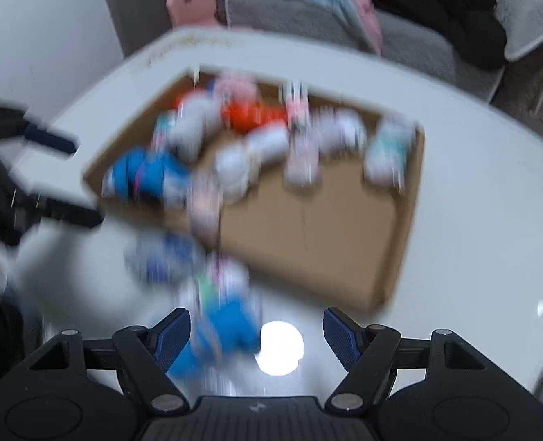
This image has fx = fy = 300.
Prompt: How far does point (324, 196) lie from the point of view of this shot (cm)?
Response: 28.1

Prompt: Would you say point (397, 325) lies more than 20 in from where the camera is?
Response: no

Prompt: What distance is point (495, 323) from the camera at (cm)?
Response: 21.3

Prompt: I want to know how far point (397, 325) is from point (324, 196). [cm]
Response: 13.4

